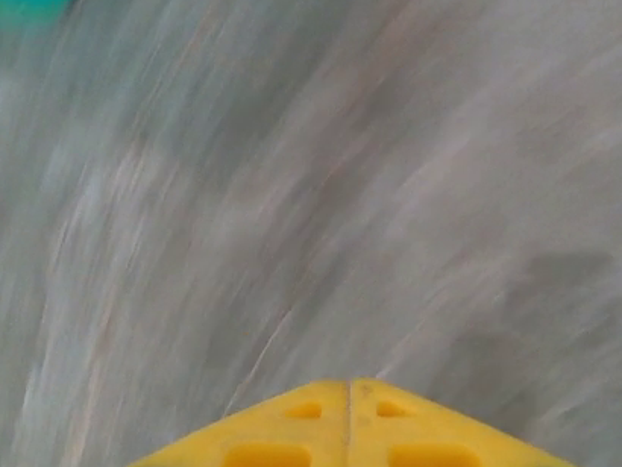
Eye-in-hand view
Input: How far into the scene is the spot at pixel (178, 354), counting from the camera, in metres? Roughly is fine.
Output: 0.18 metres
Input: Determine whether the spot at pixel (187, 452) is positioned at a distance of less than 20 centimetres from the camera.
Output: Yes
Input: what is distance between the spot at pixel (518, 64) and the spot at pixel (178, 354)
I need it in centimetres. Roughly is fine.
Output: 12 centimetres
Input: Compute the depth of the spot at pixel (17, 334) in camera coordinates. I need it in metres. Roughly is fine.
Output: 0.20 metres
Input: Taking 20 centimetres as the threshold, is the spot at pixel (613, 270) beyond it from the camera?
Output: No
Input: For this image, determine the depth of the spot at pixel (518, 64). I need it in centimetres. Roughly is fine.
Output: 15 centimetres
